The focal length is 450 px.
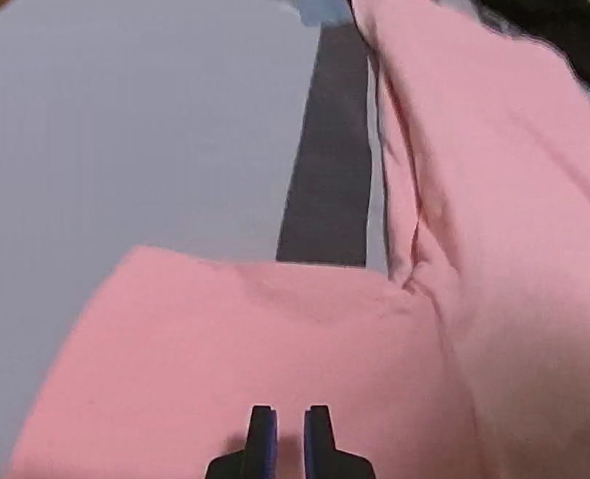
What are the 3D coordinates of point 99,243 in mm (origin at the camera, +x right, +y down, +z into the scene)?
(-87, 0, 188)

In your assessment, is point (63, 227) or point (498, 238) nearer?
point (63, 227)

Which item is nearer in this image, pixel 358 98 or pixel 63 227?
pixel 63 227

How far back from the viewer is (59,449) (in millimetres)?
125

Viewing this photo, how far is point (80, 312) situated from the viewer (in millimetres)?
167

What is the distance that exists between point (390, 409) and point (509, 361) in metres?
0.069

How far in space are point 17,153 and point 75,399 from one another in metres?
0.147

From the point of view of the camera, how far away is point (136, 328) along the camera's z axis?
159mm

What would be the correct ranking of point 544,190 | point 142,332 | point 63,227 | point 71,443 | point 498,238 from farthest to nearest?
point 544,190, point 498,238, point 63,227, point 142,332, point 71,443

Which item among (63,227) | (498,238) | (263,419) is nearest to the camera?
(263,419)

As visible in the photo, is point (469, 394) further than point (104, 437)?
Yes

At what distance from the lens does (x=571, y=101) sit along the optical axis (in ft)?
1.329

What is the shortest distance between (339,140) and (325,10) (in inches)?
7.71

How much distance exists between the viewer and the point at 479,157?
274 millimetres

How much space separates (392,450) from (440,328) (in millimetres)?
62

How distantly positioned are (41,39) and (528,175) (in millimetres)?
368

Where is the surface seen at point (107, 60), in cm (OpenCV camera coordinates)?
(-12.6, -12.7, 27.1)

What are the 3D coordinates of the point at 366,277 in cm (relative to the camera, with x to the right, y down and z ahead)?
(3.2, 1.7, 19.7)

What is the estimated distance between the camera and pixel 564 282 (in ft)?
0.725

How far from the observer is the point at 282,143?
251mm

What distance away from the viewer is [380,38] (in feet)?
1.136

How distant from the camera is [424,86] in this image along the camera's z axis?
0.311 m

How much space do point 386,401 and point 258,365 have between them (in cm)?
5.1
